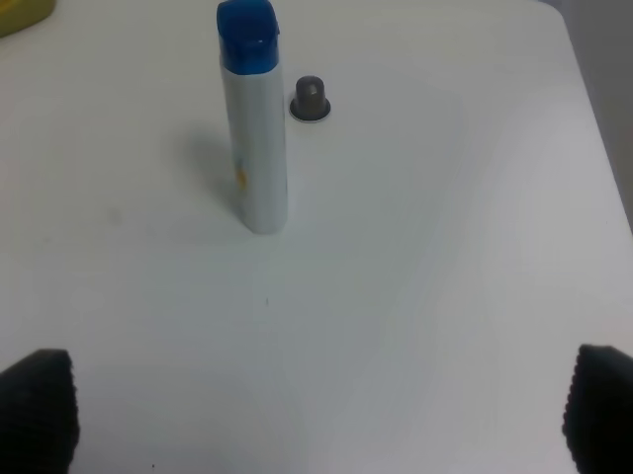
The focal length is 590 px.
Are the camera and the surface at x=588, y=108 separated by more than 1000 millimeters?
No
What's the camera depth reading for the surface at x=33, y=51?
562 millimeters
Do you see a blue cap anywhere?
Yes
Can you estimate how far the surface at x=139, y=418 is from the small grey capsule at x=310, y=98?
286 millimeters
